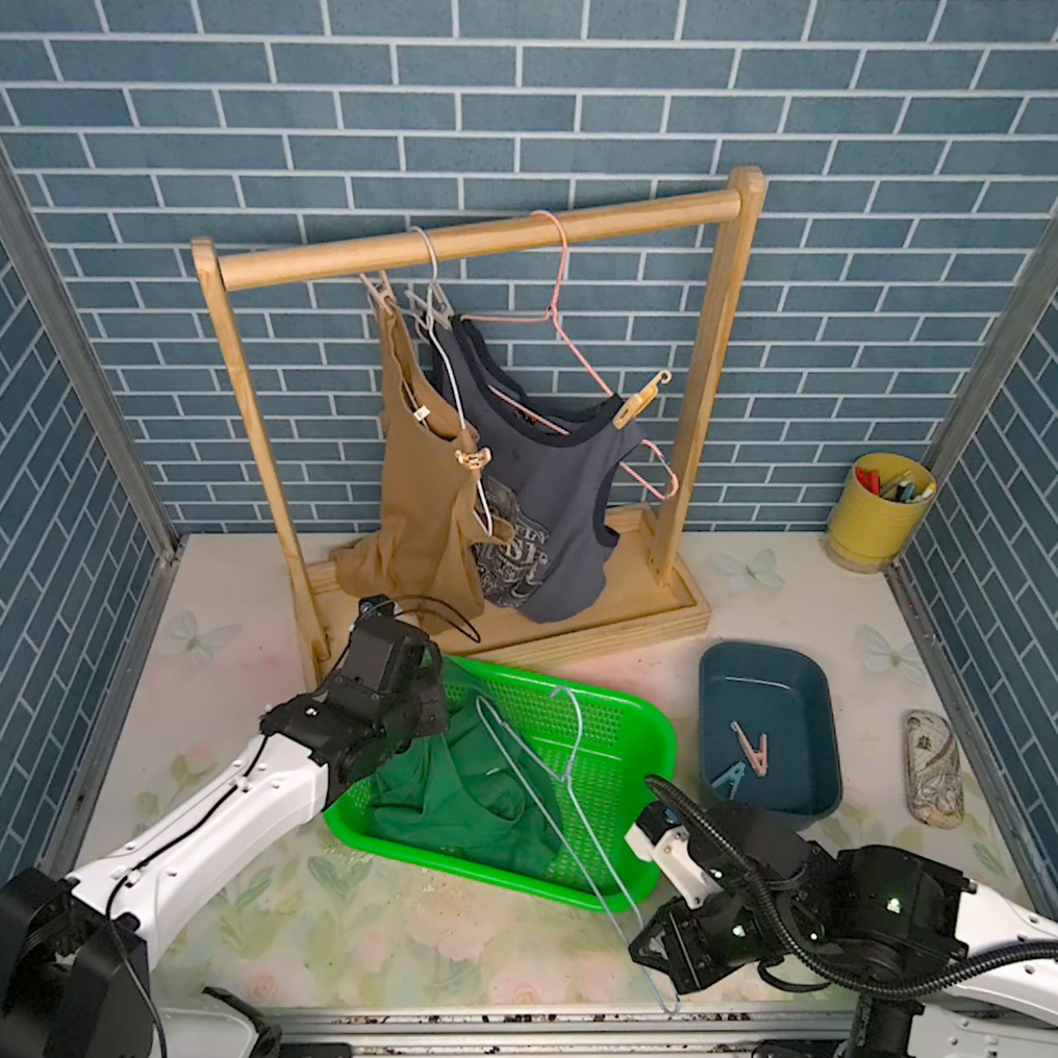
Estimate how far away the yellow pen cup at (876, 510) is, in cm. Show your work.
Physical span ≈ 12.6 cm
Endpoints: (840, 492), (913, 529)
Span in the image = √((913 - 840)² + (529 - 492)²) = 82 px
Focal length ≈ 770 px
Depth = focal length × physical span / span in the image = 770 × 12.6 / 82 = 118.3 cm
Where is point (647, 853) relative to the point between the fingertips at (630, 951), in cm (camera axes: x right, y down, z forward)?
1.0, -9.9, -2.8
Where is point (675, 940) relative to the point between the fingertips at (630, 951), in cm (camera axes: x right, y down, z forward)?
2.0, -5.0, -9.2
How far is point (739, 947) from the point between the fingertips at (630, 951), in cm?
13.6
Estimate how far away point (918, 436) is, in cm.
112.8
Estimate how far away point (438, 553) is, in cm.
93.1
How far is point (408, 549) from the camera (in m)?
1.116
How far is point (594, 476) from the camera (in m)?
0.855
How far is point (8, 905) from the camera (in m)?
0.427
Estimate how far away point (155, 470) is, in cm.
116.6
